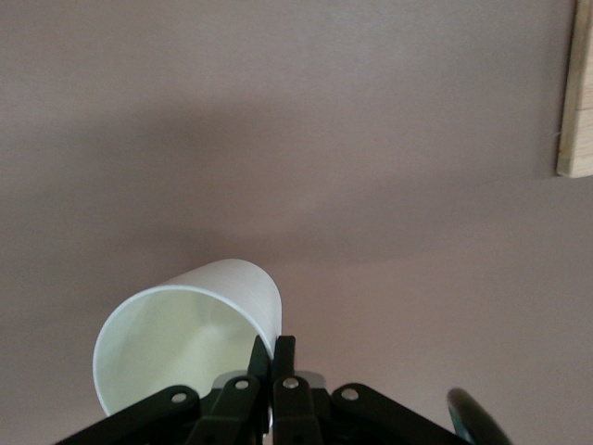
Do you have the cup in sight? True or false?
Answer: true
Check which of the surface at (361, 403) and the surface at (561, 155) is farther from the camera. Reply in plain English.
Answer: Of the surface at (361, 403) and the surface at (561, 155), the one sitting further away is the surface at (561, 155).
